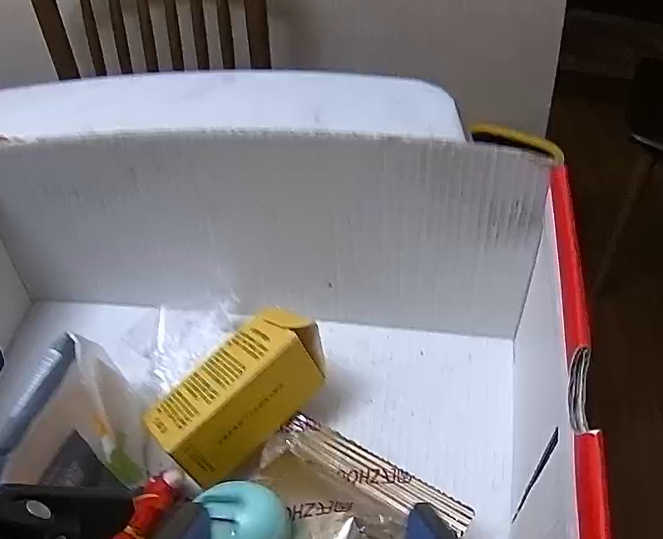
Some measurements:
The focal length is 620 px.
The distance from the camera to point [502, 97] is 1.243 m.
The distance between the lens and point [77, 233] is 0.298 m.
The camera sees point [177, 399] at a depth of 0.246 m.
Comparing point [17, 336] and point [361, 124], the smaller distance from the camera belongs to point [17, 336].
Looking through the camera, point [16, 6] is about 1.127 m away.
